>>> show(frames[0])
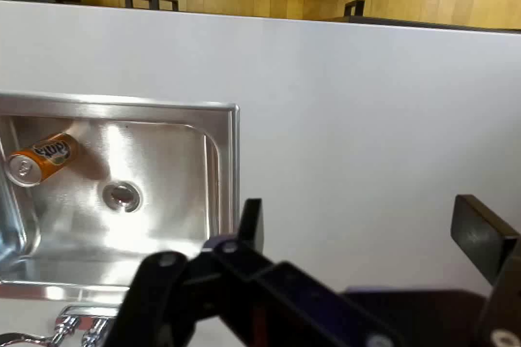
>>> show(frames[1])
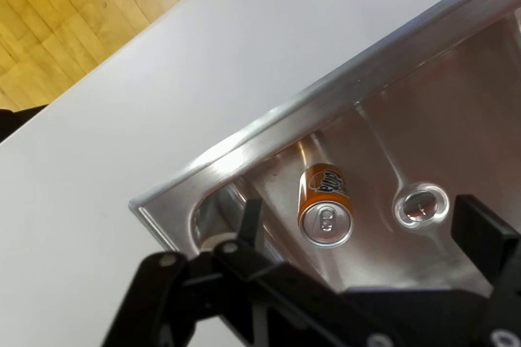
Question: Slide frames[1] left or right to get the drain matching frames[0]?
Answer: left

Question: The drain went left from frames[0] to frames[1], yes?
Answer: no

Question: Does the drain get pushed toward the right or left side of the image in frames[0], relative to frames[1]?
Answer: left

